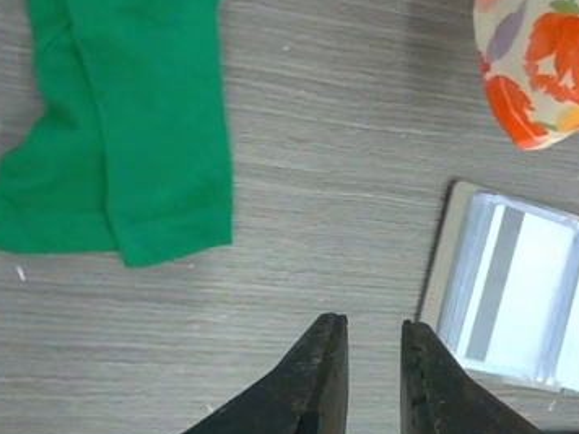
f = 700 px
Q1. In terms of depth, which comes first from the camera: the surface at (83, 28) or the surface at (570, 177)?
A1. The surface at (83, 28)

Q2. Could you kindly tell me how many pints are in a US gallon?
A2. Eight pints

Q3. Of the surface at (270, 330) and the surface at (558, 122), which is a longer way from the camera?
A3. The surface at (270, 330)

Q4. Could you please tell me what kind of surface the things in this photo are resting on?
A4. A greyish wood-grain surface

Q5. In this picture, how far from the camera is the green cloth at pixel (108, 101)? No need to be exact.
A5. Approx. 32 cm

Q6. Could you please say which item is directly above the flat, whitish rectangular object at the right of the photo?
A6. The item with the floral pattern

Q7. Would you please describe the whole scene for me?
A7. A wrist or gripper camera looks down at a grey wood-grain surface, with two dark gripper fingers at the bottom edge. A folded green cloth lies at the upper left, and something with a colourful floral pattern is partly visible at the upper right. Below the floral item, at the right edge, is a flat rectangular object with a whitish, clear-looking top and a beige edge.

